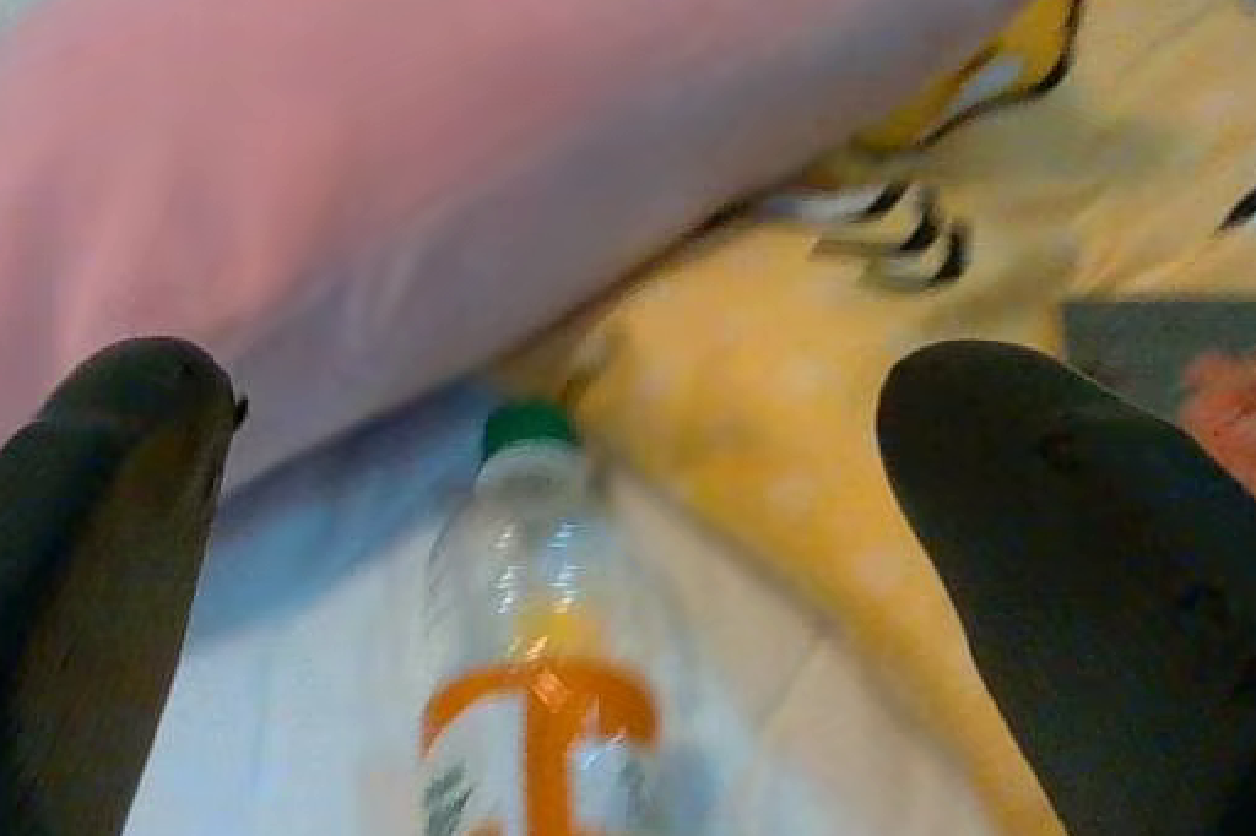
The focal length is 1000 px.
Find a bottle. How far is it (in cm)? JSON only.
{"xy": [540, 719], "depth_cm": 22.1}
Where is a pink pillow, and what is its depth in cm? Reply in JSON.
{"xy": [393, 104], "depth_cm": 24.9}
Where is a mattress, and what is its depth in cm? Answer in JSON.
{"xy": [256, 802], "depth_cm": 25.7}
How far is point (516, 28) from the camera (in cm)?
25.5
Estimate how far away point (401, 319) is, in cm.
25.2
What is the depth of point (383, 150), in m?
0.245
